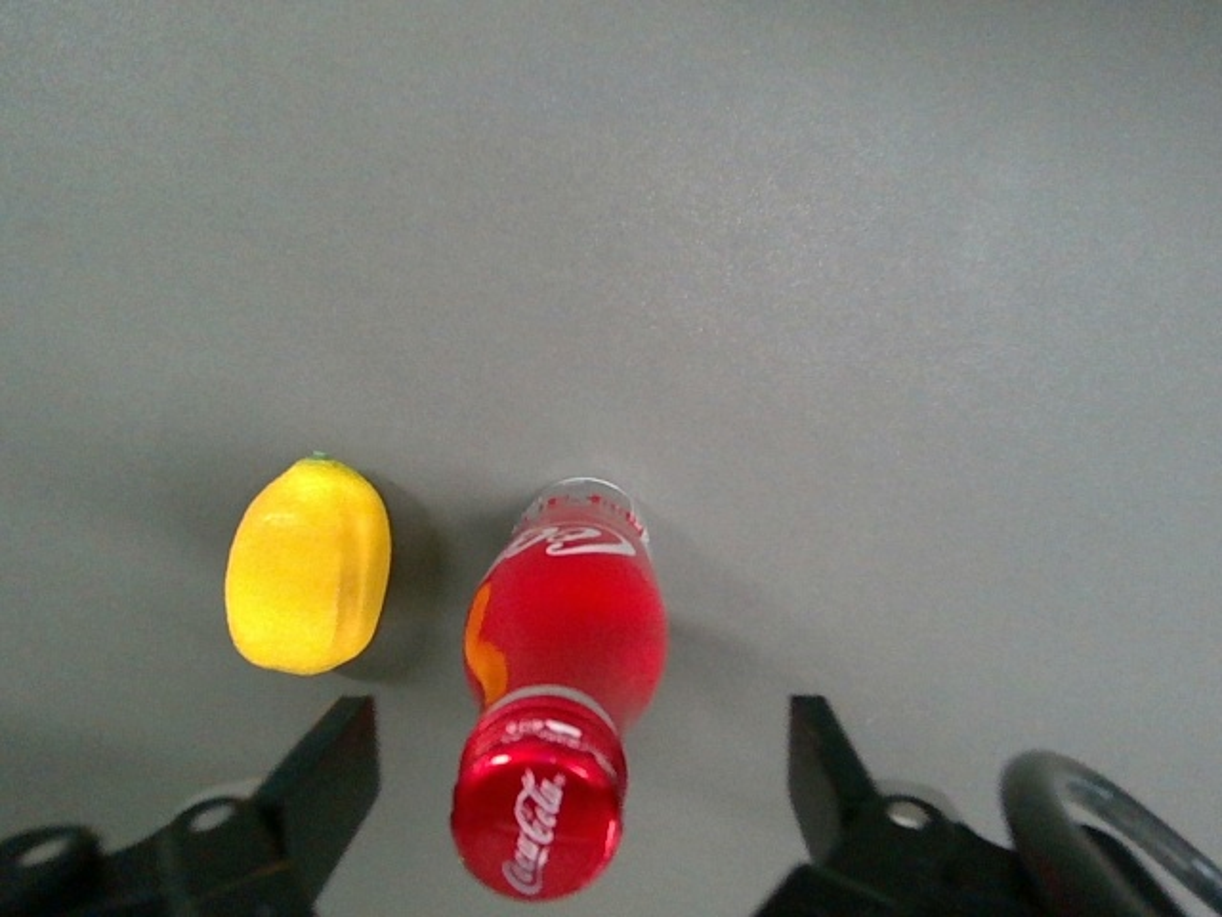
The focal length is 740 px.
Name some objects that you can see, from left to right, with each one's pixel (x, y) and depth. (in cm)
yellow lemon: [308, 570]; 23.7 cm
red coca-cola bottle: [524, 753]; 9.9 cm

